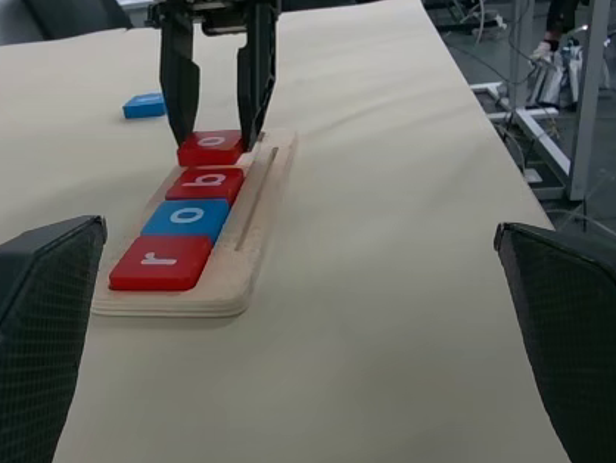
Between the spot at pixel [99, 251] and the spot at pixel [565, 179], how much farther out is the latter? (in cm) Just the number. 143.4
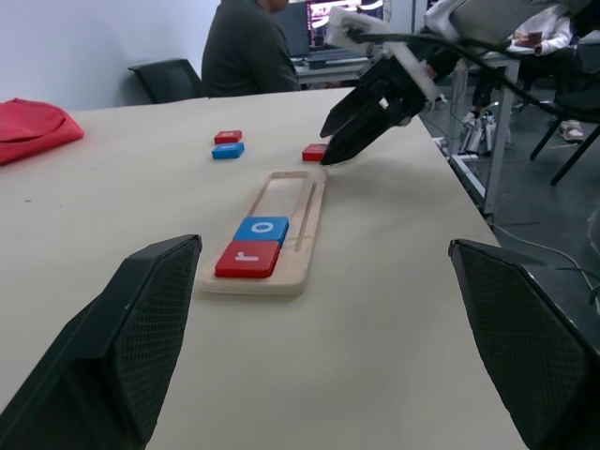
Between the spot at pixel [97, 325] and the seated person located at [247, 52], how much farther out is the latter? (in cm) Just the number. 91.7
